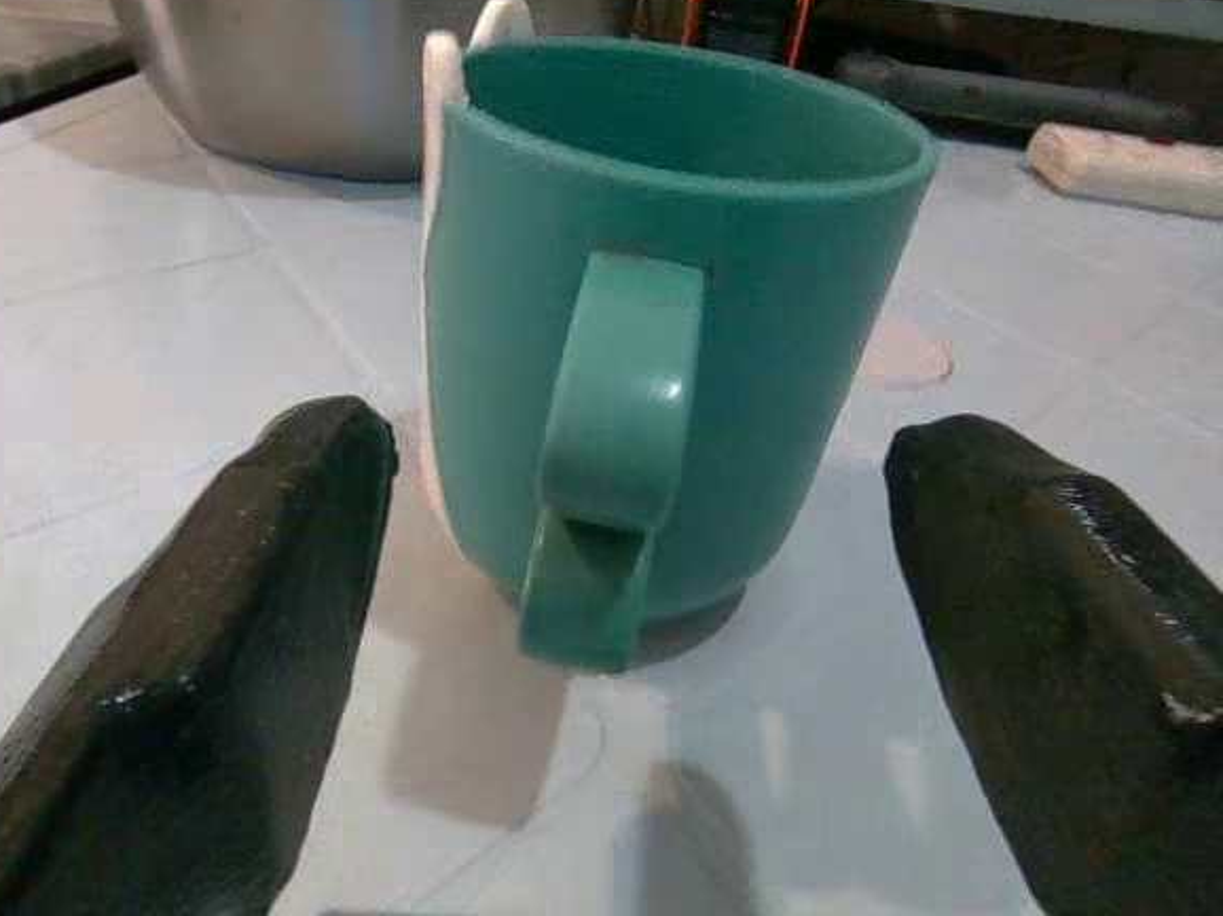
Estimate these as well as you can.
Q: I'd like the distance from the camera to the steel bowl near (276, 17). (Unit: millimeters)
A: Maybe 310 millimeters.
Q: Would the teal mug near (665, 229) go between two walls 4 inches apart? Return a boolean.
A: true
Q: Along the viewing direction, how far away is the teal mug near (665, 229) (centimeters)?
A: It's 10.5 centimeters away.
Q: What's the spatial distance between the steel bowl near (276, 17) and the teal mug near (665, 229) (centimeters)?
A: Just about 26.1 centimeters.
